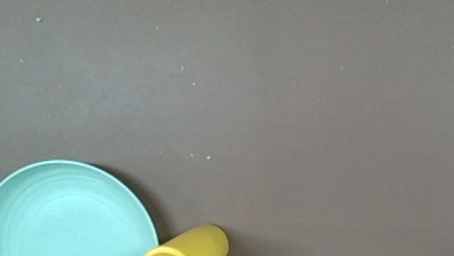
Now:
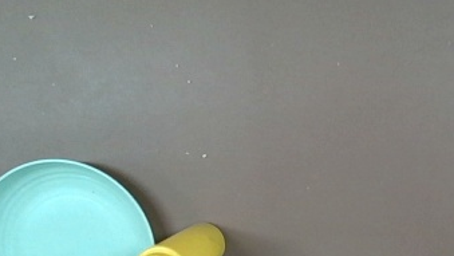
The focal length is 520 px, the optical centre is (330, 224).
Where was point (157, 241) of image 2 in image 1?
[161, 242]
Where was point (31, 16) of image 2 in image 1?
[38, 18]
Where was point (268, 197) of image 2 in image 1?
[272, 199]
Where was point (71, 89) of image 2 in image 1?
[77, 90]
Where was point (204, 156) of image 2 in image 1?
[208, 157]
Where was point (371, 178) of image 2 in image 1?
[374, 181]
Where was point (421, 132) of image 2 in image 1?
[424, 134]
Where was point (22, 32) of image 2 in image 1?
[28, 34]
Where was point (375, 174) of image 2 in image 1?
[378, 177]
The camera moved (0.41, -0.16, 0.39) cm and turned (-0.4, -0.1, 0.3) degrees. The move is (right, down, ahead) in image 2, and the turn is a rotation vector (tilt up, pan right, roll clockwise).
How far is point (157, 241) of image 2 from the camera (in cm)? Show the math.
In image 1: (161, 242)
Lens distortion: small
With the camera's turn undone = (161, 242) rotated by (0.4, 0.1, -0.3) degrees = (162, 239)
Disparity in x = 162 - 157 = 5 px, too small to triangulate
Depth by eye ≈ 56.0 cm
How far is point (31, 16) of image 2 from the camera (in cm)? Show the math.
In image 1: (38, 18)
Lens distortion: small
With the camera's turn undone = (38, 18) rotated by (0.4, 0.1, -0.3) degrees = (37, 16)
Disparity in x = 37 - 31 = 6 px, too small to triangulate
Depth by eye ≈ 52.5 cm
